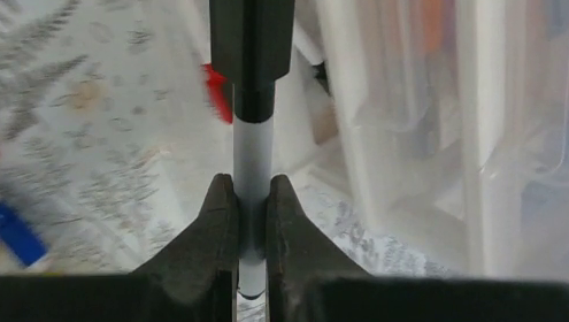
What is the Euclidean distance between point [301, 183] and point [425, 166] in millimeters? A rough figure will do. 110 millimeters
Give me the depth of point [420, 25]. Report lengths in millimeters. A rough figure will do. 194 millimeters
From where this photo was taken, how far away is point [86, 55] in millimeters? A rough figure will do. 214 millimeters
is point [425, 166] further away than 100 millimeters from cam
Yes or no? Yes
